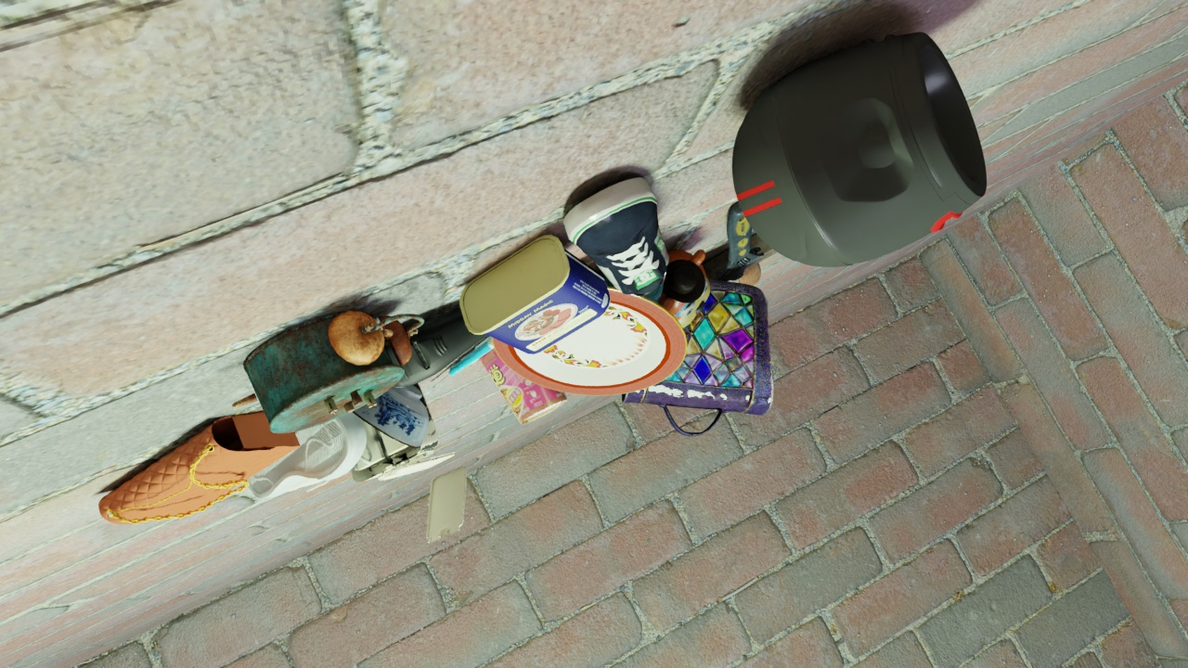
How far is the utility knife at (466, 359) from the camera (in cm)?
109.6
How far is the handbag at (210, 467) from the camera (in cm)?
87.2
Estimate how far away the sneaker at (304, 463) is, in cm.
95.7
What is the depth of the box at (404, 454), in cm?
100.9
